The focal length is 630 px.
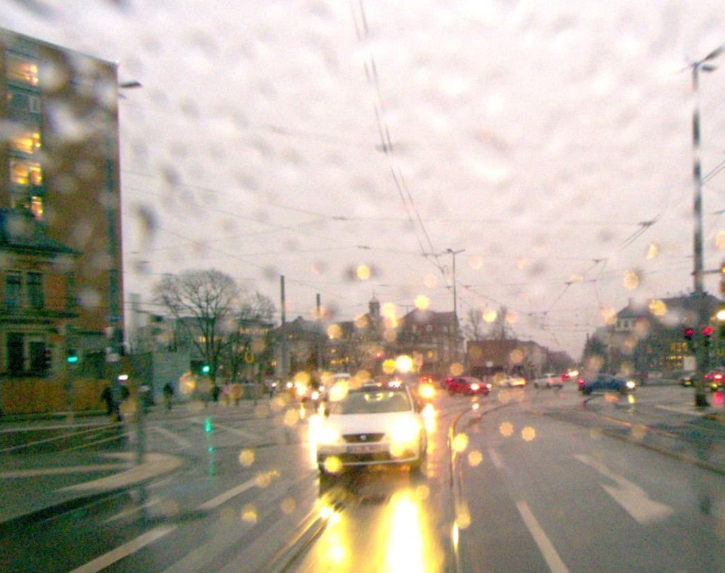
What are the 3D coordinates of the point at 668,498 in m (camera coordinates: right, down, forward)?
(3.93, 2.66, 7.15)

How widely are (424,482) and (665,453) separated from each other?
502 cm

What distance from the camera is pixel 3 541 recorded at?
7.86 metres

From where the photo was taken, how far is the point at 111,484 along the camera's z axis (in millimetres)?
11695

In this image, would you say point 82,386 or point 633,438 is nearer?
point 633,438

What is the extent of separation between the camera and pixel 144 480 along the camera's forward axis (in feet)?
40.0

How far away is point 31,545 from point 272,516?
102 inches

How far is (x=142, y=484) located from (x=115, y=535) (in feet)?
13.4

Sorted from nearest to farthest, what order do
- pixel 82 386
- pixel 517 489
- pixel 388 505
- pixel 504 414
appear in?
1. pixel 388 505
2. pixel 517 489
3. pixel 504 414
4. pixel 82 386

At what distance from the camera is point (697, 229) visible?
23.2 m

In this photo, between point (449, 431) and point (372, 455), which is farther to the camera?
point (449, 431)

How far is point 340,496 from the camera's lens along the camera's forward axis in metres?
8.96

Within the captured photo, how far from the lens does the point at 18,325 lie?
46.5 m

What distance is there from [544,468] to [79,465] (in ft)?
34.4

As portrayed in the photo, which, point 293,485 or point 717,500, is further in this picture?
point 293,485

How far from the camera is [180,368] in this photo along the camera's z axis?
180 feet

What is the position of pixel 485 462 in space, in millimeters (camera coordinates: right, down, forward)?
(2417, 3335, 11428)

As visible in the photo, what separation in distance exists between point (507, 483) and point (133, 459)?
1004 cm

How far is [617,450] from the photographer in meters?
11.9

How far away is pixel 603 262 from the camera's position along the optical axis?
22263 millimetres

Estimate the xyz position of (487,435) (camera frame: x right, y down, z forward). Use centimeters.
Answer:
(353, 402, 1638)

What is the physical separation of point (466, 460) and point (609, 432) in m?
5.84

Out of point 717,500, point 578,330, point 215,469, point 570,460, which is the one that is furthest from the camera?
point 578,330
